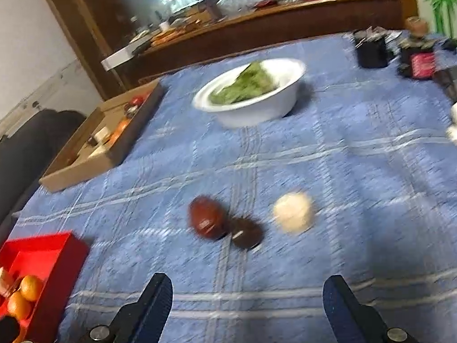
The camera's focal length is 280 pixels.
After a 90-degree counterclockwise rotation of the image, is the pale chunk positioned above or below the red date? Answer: above
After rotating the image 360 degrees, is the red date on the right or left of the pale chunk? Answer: left
